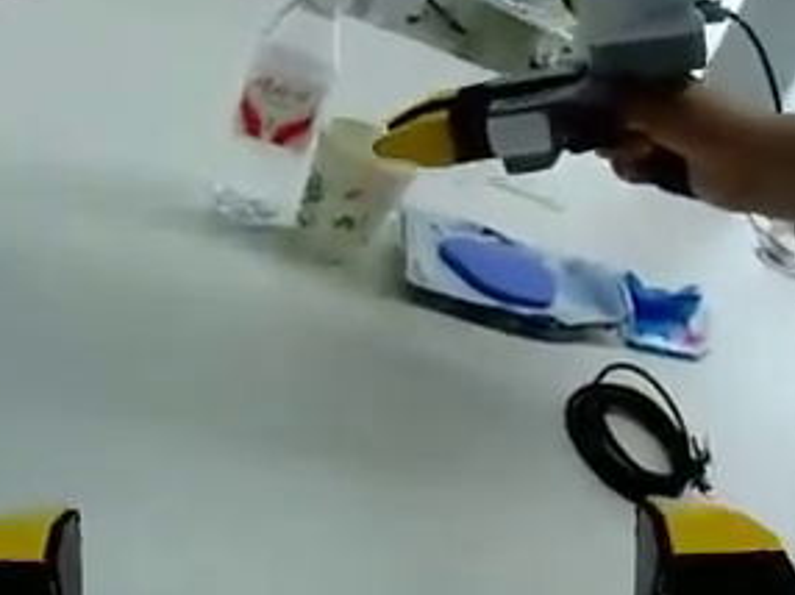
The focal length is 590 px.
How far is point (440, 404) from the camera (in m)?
0.33
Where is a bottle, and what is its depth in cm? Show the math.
Position in the image: (293, 68)
Edge pixels: (245, 80), (322, 103)
Apparent span = √((322 - 245)² + (103 - 80)²) = 80 px
True span ≈ 4.9 cm
Distance = focal length · true span / apparent span = 590 · 4.9 / 80 = 36.1 cm
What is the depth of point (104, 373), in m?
0.26
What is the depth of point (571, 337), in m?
0.44
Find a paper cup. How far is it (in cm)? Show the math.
Position in the image: (354, 190)
Edge pixels: (310, 174), (390, 213)
Apparent span = √((390 - 310)² + (213 - 174)²) = 89 px
True span ≈ 5.7 cm
Distance = focal length · true span / apparent span = 590 · 5.7 / 89 = 37.8 cm
